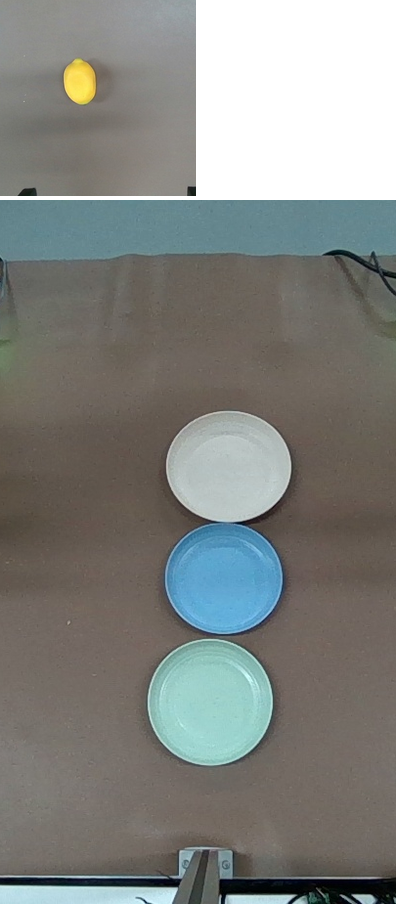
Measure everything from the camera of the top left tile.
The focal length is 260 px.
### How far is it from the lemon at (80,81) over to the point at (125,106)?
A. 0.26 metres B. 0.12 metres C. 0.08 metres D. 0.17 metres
B.

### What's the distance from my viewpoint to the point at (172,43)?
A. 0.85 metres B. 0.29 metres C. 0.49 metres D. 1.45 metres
C.

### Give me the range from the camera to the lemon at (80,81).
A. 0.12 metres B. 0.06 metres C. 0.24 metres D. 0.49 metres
D.

